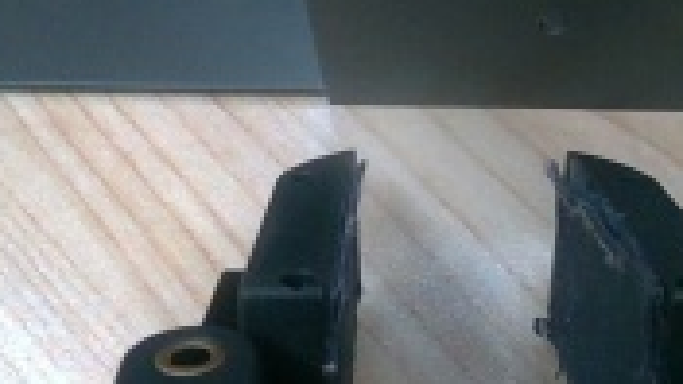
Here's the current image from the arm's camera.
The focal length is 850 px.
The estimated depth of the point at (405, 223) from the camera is 11.9 cm.
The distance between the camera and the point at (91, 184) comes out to 13.0 cm.
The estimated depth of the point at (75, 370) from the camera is 11.6 cm.
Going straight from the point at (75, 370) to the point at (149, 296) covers 1.4 cm.
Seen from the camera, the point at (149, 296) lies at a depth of 11.9 cm.
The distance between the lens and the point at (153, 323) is 11.7 cm.
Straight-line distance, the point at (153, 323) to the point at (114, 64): 4.6 cm.
